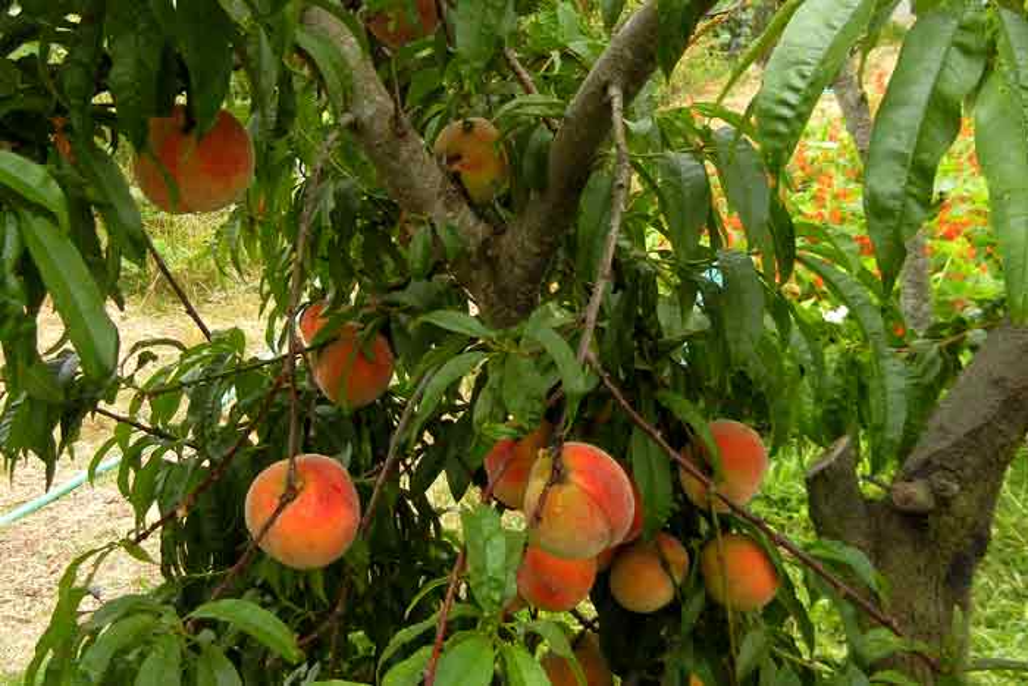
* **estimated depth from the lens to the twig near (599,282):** 960 mm
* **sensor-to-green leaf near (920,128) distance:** 736 mm
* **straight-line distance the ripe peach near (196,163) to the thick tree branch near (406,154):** 174 mm
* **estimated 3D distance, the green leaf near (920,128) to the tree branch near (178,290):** 750 mm
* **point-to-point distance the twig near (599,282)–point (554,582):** 239 mm
